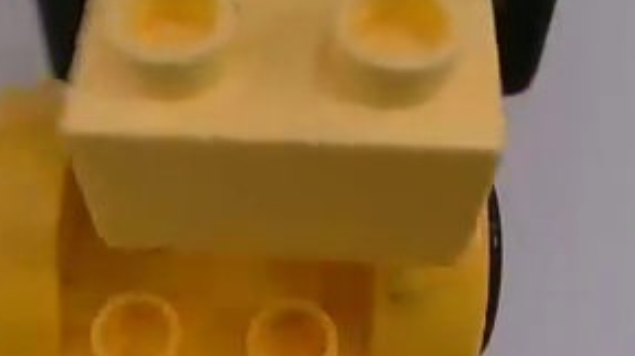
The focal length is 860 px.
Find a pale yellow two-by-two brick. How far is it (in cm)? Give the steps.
Position in the image: (284, 150)
Endpoints: (77, 48), (494, 45)
Size in pixels = √((494 − 77)² + (48 − 45)²) = 417 px
Physical size ≈ 3.2 cm
Depth = focal length × physical size ÷ size in pixels = 860 × 3.2 ÷ 417 = 6.6 cm
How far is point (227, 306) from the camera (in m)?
0.092
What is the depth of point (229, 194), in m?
0.067
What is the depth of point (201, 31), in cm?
6.6
